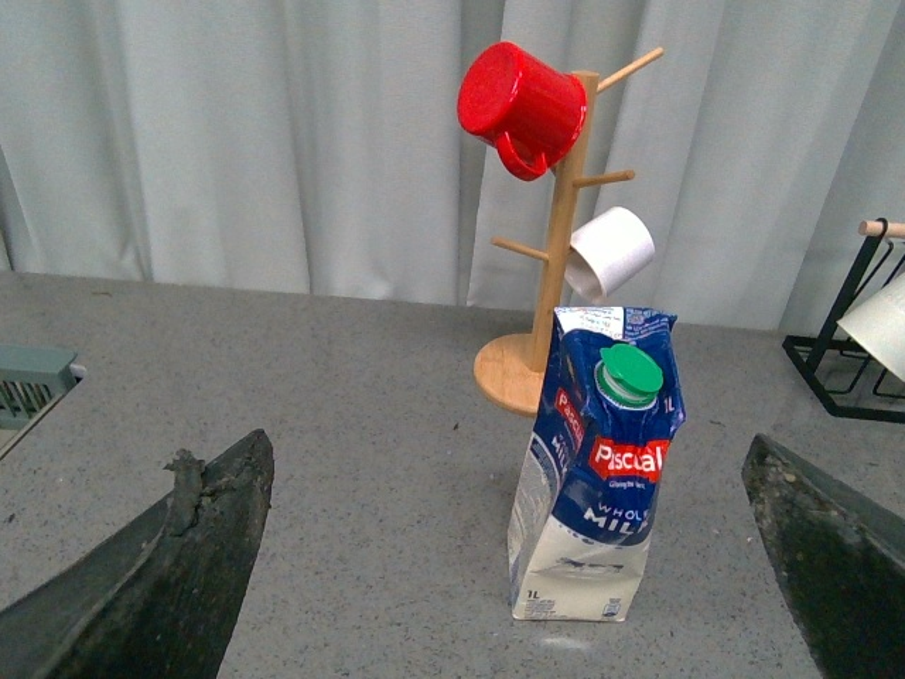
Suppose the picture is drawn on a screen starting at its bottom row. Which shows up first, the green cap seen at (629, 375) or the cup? the green cap
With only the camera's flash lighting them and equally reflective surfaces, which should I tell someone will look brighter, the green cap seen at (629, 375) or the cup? the green cap
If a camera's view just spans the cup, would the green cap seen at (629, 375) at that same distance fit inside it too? yes
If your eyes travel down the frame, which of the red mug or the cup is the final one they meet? the cup
